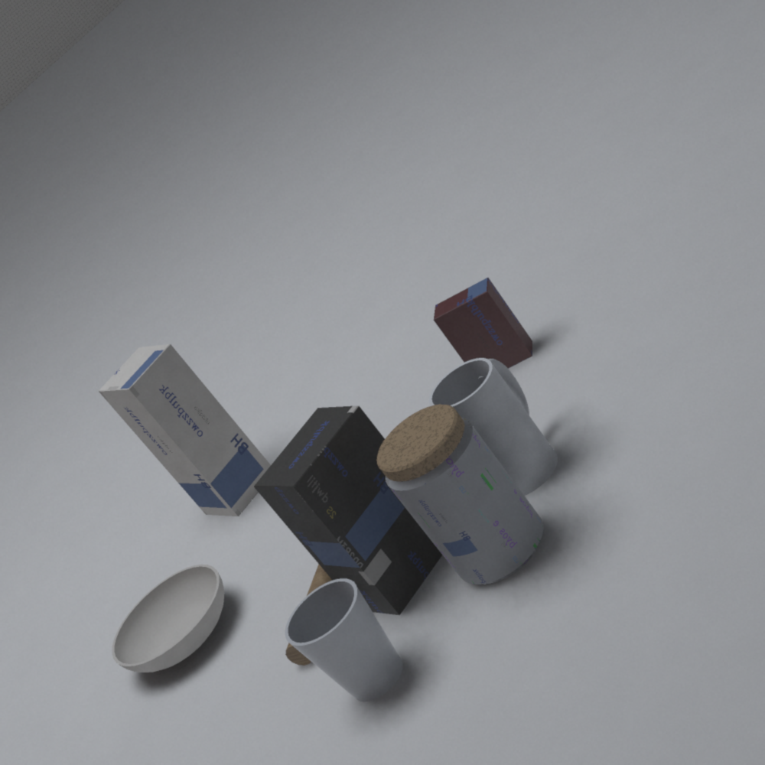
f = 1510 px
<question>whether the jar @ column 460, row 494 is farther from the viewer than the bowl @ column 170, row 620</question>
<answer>No.</answer>
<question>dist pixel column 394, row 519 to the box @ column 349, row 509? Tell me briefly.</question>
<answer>~0.05 m</answer>
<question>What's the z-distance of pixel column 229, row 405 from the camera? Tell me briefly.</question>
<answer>Around 1.90 m.</answer>
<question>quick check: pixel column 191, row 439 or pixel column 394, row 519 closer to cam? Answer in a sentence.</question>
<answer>Pixel column 394, row 519 is closer to the camera.</answer>
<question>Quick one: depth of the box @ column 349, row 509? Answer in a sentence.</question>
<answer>It's roughly 1.28 m from the lens.</answer>
